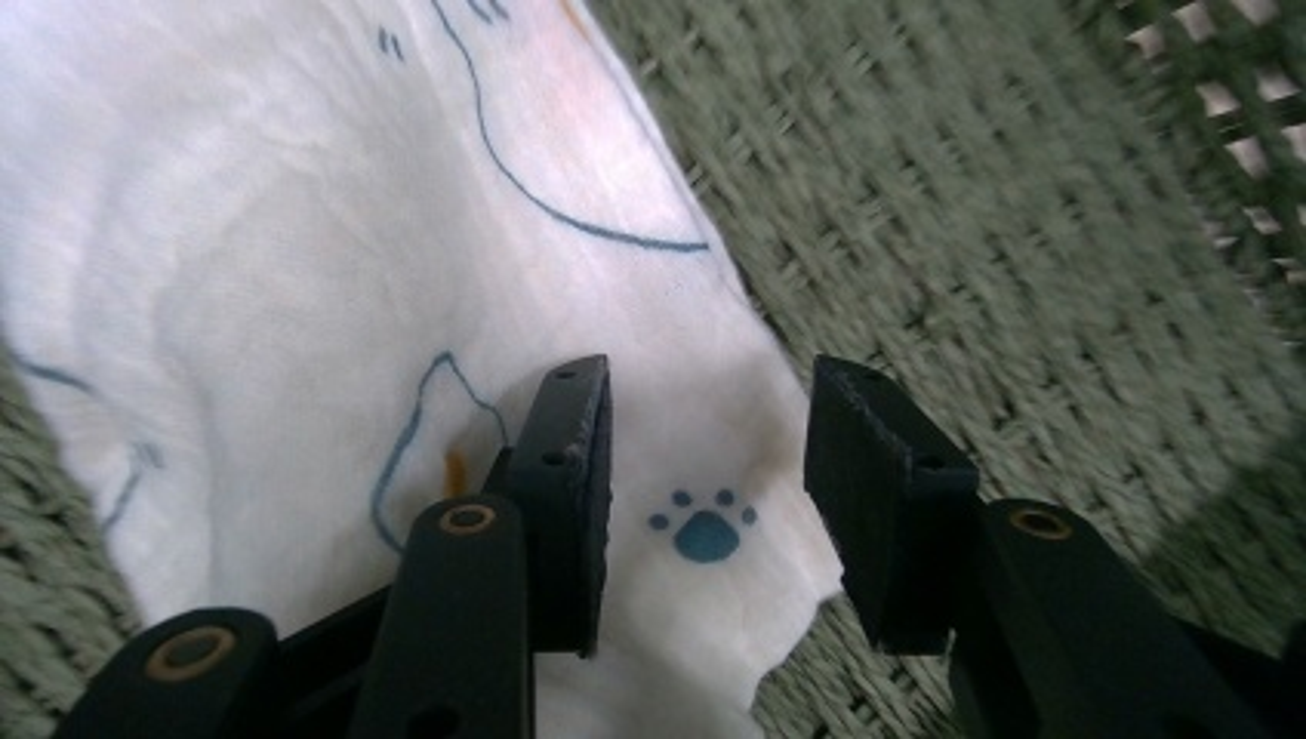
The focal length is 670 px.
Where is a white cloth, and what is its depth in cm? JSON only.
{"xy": [352, 214], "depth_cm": 12.0}
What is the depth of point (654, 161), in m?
0.125
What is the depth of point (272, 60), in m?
0.116
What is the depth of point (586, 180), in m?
0.124
